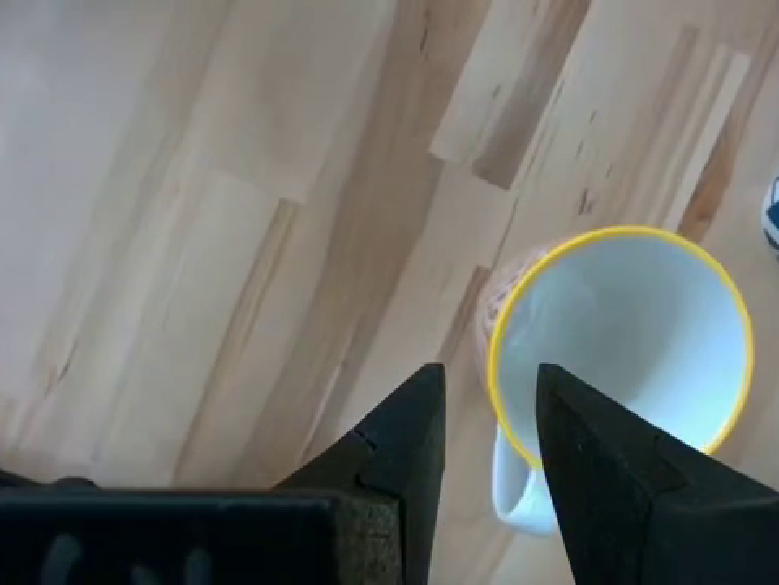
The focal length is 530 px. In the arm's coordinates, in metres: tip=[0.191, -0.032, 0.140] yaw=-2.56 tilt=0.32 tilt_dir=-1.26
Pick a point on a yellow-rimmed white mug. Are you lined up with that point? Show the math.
Yellow-rimmed white mug: at (622, 351)
Going straight down, the gripper lands at: (445, 323)
Gap right in the picture: about 0.092 m
Gap up in the picture: about -0.016 m
Picture right, in the arm's axes = (cos(yaw), sin(yaw)) = (cos(-2.56), sin(-2.56)) = (-0.836, -0.549)
Picture up, in the arm's axes = (-sin(yaw), cos(yaw)) = (0.549, -0.836)
Move = gap right * picture right + gap up * picture up = 0.092 * (-0.836, -0.549) + (-0.016) * (0.549, -0.836) = (-0.086, -0.037) m
Target = tip + move = (0.191, -0.032) + (-0.086, -0.037) = (0.105, -0.069) m
Distance to move = sqrt((-0.086)^2 + (-0.037)^2) = 0.094 m
Lined up (within 0.02 m)? 0.094 >= 0.02, so no
